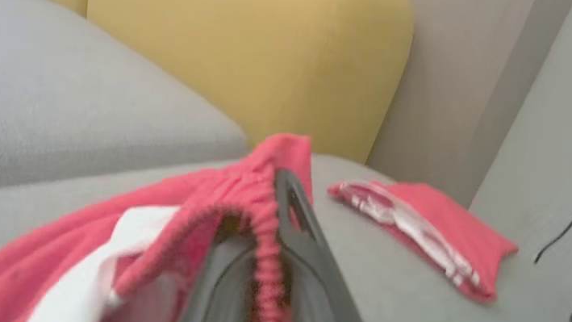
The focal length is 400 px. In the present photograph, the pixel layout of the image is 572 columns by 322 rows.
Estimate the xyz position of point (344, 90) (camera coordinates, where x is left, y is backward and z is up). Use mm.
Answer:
(-112, -761, 135)

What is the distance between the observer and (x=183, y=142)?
61.2 centimetres

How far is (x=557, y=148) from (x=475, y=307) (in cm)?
71.1

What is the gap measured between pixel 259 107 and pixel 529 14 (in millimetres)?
530

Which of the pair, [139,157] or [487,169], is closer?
[139,157]

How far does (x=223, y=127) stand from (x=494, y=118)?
58.4cm

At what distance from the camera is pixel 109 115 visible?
566 mm

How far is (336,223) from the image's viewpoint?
0.416 metres

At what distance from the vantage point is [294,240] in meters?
0.082

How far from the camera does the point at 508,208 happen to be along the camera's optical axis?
0.982 meters

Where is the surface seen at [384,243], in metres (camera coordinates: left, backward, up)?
(-0.100, -0.411, -0.084)

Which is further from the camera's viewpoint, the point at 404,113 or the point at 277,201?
the point at 404,113

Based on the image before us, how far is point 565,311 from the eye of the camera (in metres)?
0.426

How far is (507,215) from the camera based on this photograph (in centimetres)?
98.5

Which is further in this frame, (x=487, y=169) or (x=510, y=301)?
(x=487, y=169)

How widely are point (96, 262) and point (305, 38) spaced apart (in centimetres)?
64.9

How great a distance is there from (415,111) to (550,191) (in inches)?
14.34

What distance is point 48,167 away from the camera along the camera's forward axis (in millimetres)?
467

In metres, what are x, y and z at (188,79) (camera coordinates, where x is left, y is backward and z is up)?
(0.234, -0.933, 0.196)

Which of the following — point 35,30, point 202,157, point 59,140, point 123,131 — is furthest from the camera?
point 35,30

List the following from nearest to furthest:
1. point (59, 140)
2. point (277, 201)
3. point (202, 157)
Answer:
1. point (277, 201)
2. point (59, 140)
3. point (202, 157)

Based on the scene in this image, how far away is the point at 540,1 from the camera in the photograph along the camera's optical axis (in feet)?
2.404

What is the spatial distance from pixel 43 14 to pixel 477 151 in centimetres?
113.6
